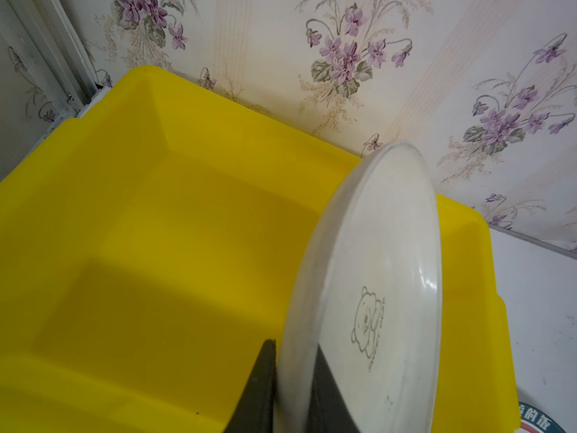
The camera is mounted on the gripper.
[request] From where this photo was taken, how far away is the point at (336, 339) in millimeters? Reply in plain English.
[reply] Estimated at 109 mm.
[request] Do you think the point at (377, 362) or the point at (480, 240) is closer to the camera? Reply in plain English.
[reply] The closer one is the point at (377, 362).
[request] How far from the camera would you say the point at (195, 414) is in millimeters? Reply in plain English.
[reply] Approximately 198 mm.
